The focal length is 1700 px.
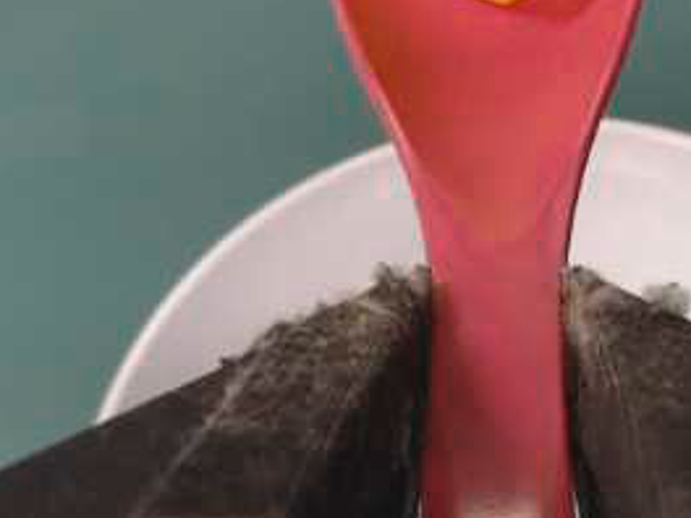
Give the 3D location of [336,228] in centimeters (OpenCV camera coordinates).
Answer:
(-0.2, -0.6, 33.3)

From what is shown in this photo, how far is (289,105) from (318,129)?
0.01m

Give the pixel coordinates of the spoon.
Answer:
(488, 137)

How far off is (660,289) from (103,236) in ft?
0.45

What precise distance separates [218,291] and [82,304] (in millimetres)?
84

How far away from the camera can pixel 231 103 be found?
424 millimetres

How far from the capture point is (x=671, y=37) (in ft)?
1.38

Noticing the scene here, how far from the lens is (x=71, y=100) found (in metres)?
0.43

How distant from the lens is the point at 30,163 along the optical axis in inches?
16.59

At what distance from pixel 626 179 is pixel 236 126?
11.9 cm

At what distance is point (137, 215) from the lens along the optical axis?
408 mm

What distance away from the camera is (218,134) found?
1.377 ft

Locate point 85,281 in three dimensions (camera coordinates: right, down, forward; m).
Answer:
(-0.059, 0.005, 0.399)

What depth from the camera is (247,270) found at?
1.064 ft

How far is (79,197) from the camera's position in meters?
0.41
